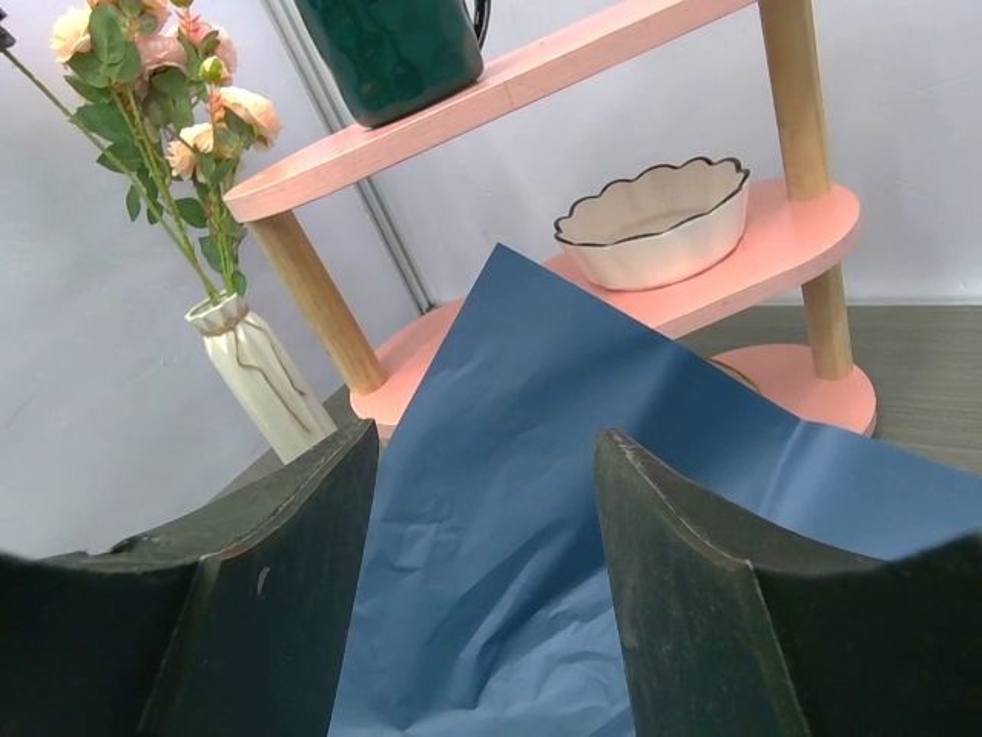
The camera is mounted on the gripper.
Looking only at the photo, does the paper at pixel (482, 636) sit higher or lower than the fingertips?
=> lower
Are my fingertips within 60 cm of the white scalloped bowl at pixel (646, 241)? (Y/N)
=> Y
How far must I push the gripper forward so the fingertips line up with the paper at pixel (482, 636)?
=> 0.041 m
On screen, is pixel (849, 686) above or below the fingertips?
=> below
